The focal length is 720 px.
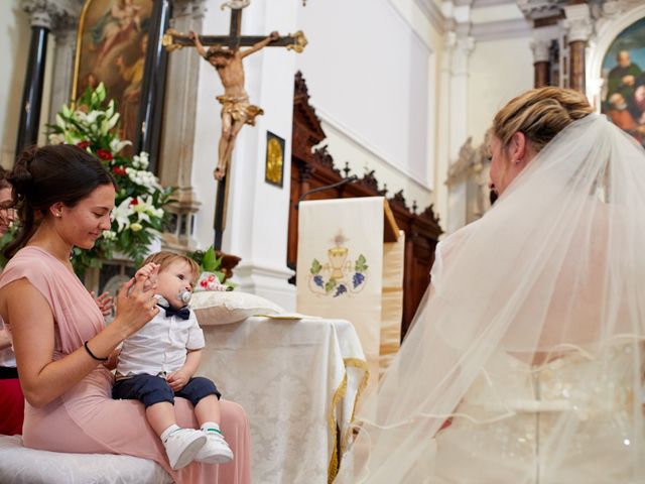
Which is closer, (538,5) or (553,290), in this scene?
(553,290)

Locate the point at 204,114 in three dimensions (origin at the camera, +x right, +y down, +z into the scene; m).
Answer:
(-1.06, -1.14, 6.45)

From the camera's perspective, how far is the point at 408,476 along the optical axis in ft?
4.97

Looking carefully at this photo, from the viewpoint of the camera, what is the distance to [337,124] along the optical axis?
9.35 m

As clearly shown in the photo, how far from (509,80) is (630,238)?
11.8 metres

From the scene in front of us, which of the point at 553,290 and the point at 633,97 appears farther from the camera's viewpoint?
the point at 633,97

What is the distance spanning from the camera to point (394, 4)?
11141mm

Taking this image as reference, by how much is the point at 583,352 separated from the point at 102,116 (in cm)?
361

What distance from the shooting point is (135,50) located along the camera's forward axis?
6.50m

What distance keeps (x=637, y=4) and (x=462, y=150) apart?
3493 millimetres

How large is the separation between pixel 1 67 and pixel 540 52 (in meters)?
8.54

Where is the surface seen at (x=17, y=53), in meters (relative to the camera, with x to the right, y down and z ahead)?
(-2.84, -1.75, 6.71)

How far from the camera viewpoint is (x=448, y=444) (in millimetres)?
1552

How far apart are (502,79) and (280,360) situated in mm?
10693

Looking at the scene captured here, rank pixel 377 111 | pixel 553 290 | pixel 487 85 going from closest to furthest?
pixel 553 290, pixel 377 111, pixel 487 85

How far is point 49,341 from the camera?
177cm

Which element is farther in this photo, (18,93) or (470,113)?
(470,113)

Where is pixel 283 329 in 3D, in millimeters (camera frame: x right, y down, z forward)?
(-176, 395, 3268)

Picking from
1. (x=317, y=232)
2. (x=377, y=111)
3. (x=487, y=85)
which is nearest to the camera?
(x=317, y=232)

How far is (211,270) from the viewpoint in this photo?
13.4 feet

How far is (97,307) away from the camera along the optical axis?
2.02m

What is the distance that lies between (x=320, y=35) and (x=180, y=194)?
3.66 metres

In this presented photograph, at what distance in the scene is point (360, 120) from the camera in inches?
401
